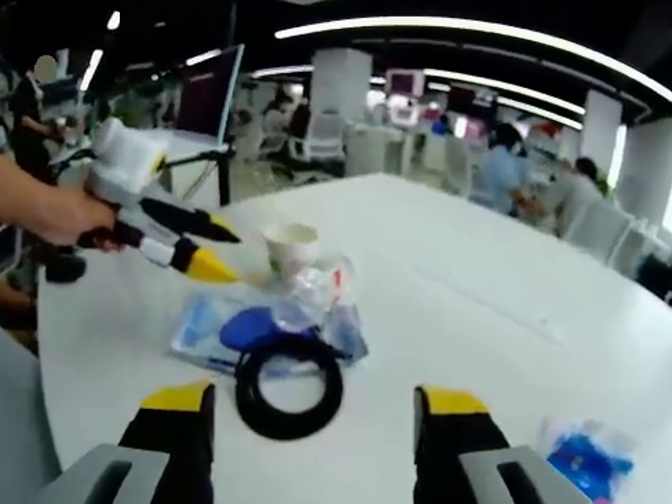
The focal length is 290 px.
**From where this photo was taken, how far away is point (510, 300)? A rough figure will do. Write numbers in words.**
four hundred forty-three millimetres

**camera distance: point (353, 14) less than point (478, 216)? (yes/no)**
no

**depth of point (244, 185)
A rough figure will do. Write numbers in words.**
three thousand three hundred twelve millimetres

